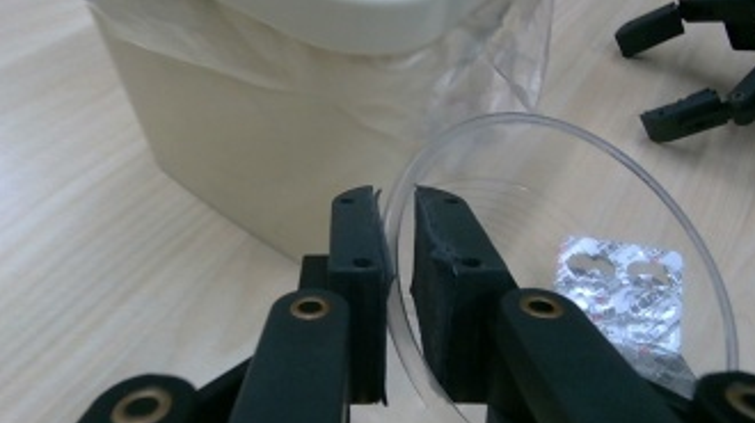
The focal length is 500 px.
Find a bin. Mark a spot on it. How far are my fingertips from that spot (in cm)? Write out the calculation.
Where the fingertips would meet: at (399, 229), depth ≈ 11.4 cm
Bin: at (314, 40), depth ≈ 12.3 cm
Ahead = object depth - fingertip depth = 12.3 - 11.4 = 0.9 cm
Right of the fingertips ≈ -2.0 cm
Down from the fingertips ≈ -4.6 cm
Straight-line distance = √(ahead² + right² + down²) = √(0.9² + (-2.0)² + (-4.6)²) = 5.1 cm
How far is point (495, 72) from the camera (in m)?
0.190
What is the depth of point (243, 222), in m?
0.240
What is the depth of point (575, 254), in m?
0.230
